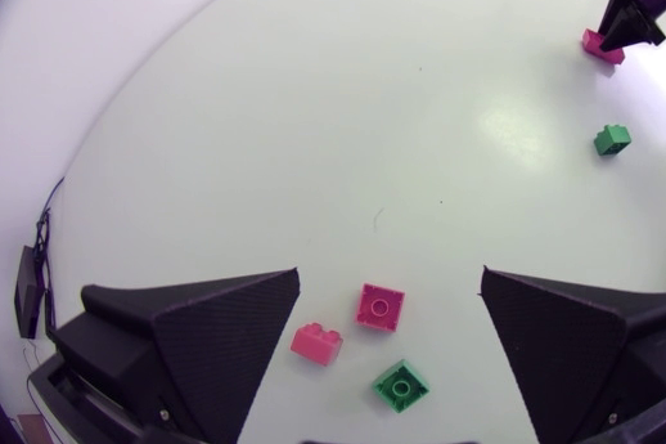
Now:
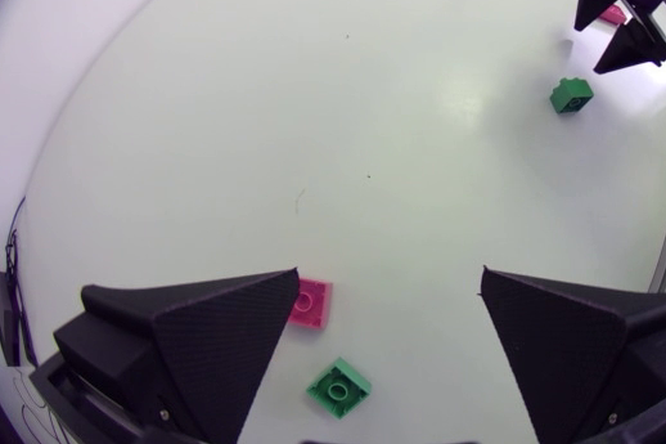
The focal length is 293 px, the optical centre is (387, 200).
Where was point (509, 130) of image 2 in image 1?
[558, 168]
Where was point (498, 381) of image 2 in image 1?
hidden
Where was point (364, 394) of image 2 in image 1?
[424, 391]
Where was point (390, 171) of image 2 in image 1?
[459, 199]
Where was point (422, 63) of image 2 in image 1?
[486, 102]
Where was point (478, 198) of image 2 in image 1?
[531, 226]
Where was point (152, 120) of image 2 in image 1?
[222, 128]
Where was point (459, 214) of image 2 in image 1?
[514, 239]
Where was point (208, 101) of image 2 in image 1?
[285, 117]
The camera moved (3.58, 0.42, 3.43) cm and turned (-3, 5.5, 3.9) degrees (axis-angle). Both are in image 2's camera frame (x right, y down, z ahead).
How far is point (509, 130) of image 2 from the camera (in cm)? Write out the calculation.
Same point in image 1: (558, 168)
Lens distortion: too large to triangulate
Depth ≈ 23.3 cm
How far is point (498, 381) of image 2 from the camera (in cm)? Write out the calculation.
Same point in image 1: hidden, so can't triangulate
Depth ≈ 18.1 cm
